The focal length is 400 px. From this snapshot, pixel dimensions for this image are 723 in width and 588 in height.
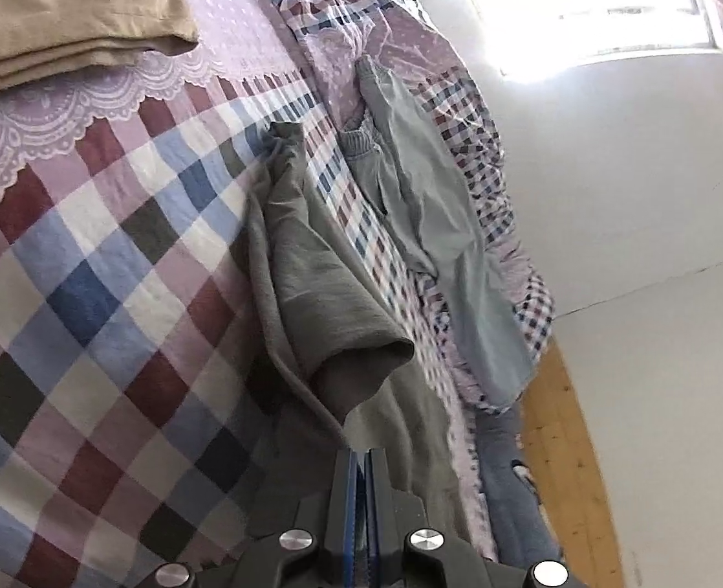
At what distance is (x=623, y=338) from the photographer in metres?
1.539

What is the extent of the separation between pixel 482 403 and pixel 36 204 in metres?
1.140

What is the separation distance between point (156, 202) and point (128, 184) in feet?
0.057

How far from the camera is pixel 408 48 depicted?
81.5 centimetres

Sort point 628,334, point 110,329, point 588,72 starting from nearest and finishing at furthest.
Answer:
point 110,329 < point 588,72 < point 628,334

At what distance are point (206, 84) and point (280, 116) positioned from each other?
0.632 ft

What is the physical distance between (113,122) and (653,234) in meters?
2.039

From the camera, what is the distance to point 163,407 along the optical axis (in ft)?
0.493

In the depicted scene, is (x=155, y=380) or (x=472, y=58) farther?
(x=472, y=58)

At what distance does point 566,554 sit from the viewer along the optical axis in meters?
0.937

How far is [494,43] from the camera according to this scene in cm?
118.0

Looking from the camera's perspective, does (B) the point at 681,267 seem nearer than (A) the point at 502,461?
No

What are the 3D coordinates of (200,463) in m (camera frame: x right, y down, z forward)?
(-0.075, 0.076, 0.161)

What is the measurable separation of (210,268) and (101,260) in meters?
0.060

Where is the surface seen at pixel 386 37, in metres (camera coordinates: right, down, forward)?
(0.057, -0.589, 0.771)

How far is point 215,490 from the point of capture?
0.540 ft

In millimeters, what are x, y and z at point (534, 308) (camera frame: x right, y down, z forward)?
(536, 31, 1156)

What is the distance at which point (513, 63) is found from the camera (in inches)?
50.35

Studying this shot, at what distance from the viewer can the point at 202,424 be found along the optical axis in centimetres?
16.4

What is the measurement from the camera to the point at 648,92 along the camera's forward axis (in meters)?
1.155

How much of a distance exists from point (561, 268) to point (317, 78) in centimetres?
147.8

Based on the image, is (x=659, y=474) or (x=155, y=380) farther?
(x=659, y=474)

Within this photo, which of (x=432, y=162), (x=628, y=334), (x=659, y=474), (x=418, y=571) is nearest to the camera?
(x=418, y=571)
